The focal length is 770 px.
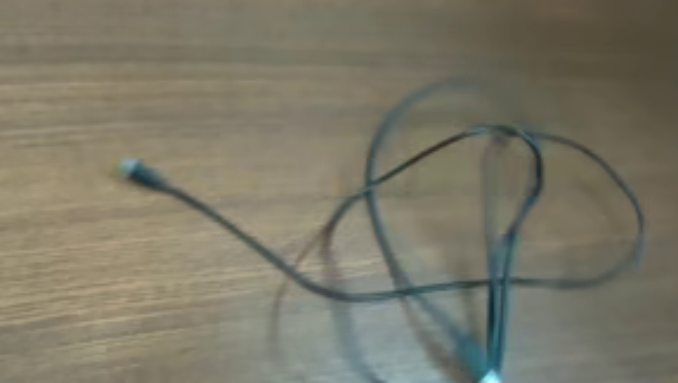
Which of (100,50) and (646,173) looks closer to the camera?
(100,50)

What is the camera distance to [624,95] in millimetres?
695

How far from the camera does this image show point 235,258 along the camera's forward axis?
452 millimetres

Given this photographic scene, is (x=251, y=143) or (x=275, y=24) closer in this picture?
(x=251, y=143)

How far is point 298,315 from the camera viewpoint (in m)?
0.458

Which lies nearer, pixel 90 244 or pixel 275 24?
pixel 90 244

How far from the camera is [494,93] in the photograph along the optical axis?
24.42 inches

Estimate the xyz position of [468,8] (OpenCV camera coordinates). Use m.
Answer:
(0.099, -0.142, 0.648)

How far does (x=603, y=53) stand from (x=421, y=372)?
35.9cm

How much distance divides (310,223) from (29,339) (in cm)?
19.0

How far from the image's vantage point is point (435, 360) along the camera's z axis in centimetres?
49.2

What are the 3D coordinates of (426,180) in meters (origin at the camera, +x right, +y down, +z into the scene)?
(0.058, -0.006, 0.551)

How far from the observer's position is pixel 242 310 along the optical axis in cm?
44.0

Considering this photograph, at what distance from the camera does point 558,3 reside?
70.5 cm

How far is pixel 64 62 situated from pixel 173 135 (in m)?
0.078

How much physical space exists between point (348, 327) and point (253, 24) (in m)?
0.216

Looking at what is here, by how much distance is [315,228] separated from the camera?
49.0 cm

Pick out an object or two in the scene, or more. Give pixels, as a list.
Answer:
- thin black cords [497, 282]
